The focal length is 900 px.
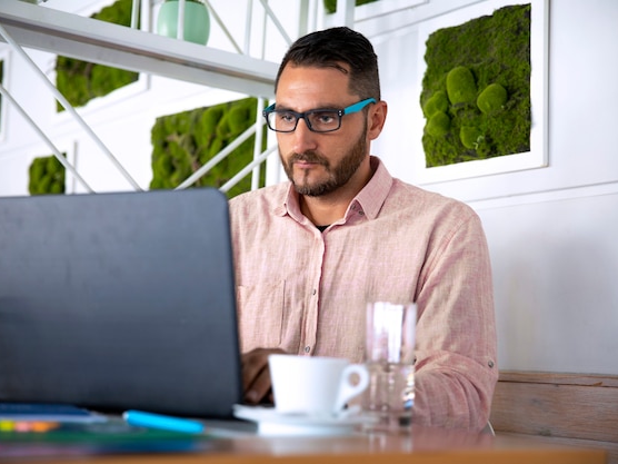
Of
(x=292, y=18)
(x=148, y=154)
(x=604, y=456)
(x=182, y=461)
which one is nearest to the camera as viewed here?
(x=182, y=461)

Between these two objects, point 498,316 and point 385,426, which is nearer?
point 385,426

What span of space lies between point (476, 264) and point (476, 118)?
47 centimetres

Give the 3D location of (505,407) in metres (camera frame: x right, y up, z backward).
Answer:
(0.38, -0.34, -1.74)

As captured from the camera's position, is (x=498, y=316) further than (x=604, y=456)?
Yes

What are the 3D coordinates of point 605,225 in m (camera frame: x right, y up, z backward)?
(0.54, 0.01, -1.64)

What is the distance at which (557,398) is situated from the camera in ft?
5.37

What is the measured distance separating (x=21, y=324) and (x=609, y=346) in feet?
3.61

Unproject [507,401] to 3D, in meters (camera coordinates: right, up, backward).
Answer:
(0.38, -0.33, -1.73)

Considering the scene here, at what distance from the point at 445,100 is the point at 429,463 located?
1425 mm

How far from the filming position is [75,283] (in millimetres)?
860

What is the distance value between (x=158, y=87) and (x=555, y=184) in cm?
167

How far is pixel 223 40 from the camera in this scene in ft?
8.78

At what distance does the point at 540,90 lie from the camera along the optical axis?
174 cm

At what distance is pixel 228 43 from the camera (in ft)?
8.71

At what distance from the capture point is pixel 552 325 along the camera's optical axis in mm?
1713

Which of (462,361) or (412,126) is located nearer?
(462,361)

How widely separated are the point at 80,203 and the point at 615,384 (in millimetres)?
1062

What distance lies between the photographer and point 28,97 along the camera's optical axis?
3.88m

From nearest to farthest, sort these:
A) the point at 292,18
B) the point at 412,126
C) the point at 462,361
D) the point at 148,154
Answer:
the point at 462,361
the point at 412,126
the point at 292,18
the point at 148,154

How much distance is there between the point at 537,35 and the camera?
176 cm

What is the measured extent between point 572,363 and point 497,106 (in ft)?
1.74

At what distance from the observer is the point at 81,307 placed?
862mm
